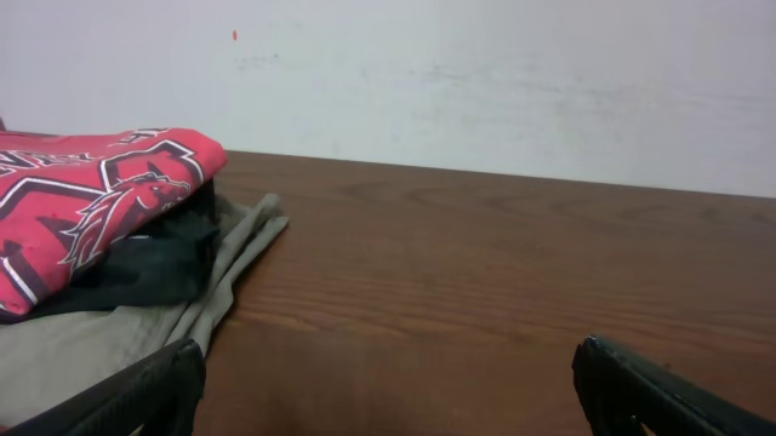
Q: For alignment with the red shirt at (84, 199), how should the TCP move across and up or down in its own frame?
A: left by 19.1 cm / down by 2.4 cm
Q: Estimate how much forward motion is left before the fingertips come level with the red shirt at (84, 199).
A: about 15.2 cm
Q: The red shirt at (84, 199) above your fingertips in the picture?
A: yes
